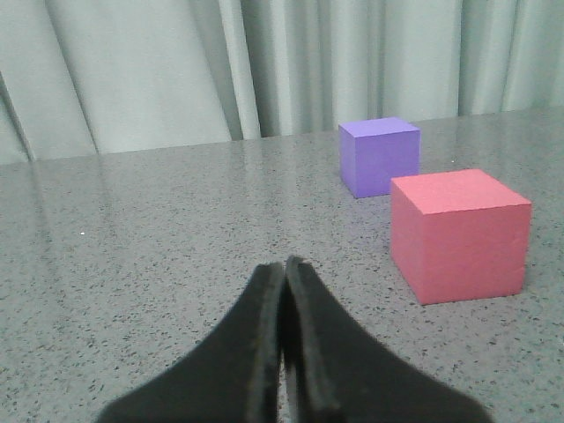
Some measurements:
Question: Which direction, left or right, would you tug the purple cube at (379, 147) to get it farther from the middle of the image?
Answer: right

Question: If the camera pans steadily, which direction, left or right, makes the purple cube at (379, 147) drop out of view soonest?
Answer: left

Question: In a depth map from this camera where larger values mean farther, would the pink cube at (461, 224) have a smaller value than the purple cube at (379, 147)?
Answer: yes

